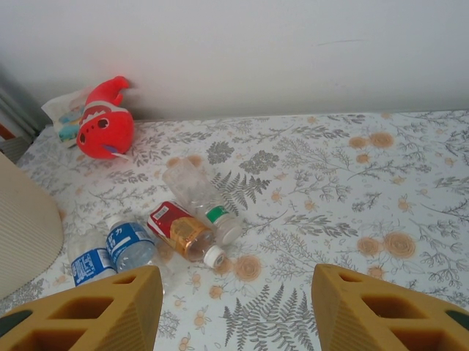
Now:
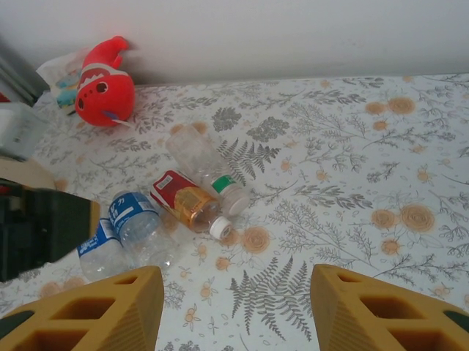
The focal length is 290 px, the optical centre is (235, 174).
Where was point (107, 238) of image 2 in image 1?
[104, 267]
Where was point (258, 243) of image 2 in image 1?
[250, 271]
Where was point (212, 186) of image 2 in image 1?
[206, 216]
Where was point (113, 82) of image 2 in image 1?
[114, 118]
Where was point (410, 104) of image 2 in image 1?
[389, 138]
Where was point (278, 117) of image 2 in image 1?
[268, 150]
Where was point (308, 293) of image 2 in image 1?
[298, 320]
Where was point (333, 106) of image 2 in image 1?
[319, 140]
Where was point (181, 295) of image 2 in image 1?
[175, 324]
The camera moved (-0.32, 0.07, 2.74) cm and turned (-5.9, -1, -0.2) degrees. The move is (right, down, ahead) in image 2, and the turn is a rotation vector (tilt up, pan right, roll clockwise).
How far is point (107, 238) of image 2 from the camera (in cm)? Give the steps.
Match in image 1: (104, 267)
Lens distortion: small
With the camera's turn undone = (104, 267) rotated by (5.9, 1, 0.2) degrees = (113, 234)
Disparity in x = 113 - 107 = 6 px, too small to triangulate
Depth by eye ≈ 41.4 cm
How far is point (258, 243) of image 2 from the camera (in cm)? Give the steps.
Match in image 1: (250, 271)
Lens distortion: small
With the camera's turn undone = (250, 271) rotated by (5.9, 1, 0.2) degrees = (254, 239)
Disparity in x = 254 - 258 = -4 px, too small to triangulate
Depth by eye ≈ 40.8 cm
